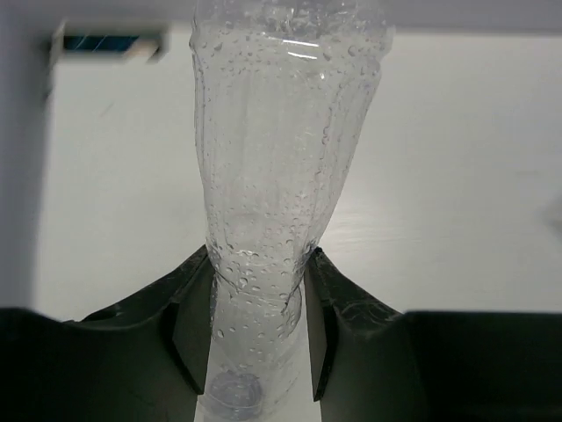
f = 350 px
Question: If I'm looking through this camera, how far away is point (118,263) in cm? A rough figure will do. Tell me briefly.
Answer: Point (118,263) sits 33cm from the camera.

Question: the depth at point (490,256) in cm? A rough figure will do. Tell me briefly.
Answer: Seen from the camera, point (490,256) lies at a depth of 35cm.

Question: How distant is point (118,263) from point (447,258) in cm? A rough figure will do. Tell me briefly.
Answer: The distance separating point (447,258) and point (118,263) is roughly 32cm.

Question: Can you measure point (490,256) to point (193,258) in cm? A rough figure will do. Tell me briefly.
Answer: The Euclidean distance from point (490,256) to point (193,258) measures 34cm.

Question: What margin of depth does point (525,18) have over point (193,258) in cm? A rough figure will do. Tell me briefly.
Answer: Point (525,18) is farther from the camera than point (193,258) by 25cm.

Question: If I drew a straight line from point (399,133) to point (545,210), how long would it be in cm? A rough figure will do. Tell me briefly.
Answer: The 3D distance between point (399,133) and point (545,210) comes to 17cm.

